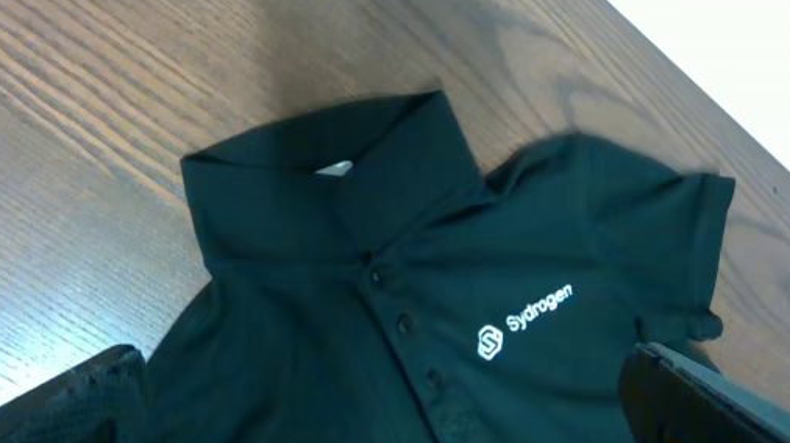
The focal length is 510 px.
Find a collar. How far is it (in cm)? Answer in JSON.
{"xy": [277, 211], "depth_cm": 32.8}
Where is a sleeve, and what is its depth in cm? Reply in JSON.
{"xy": [658, 208], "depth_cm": 43.2}
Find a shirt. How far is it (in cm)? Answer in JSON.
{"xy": [419, 317], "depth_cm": 35.3}
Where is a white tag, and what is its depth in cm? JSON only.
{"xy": [336, 169], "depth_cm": 34.9}
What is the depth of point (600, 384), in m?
0.399
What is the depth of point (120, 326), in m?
0.295
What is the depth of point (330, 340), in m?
0.330
